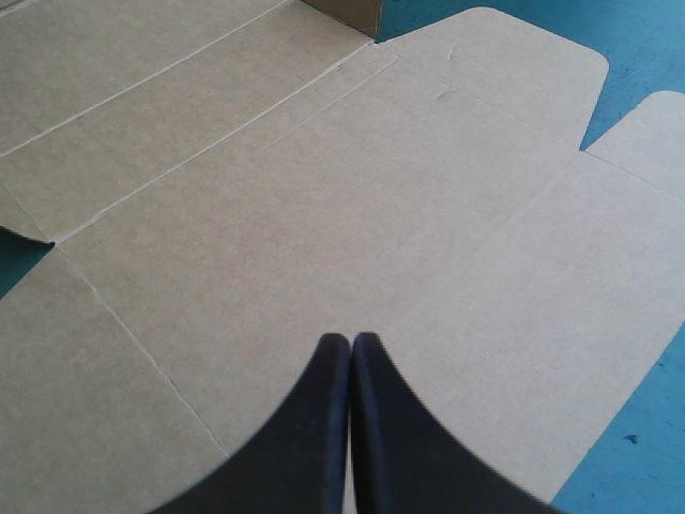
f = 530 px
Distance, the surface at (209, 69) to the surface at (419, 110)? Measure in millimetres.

162

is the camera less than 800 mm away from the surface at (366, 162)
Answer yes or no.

Yes.

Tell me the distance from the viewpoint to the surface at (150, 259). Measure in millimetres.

300

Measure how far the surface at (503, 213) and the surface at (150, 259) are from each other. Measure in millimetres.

208

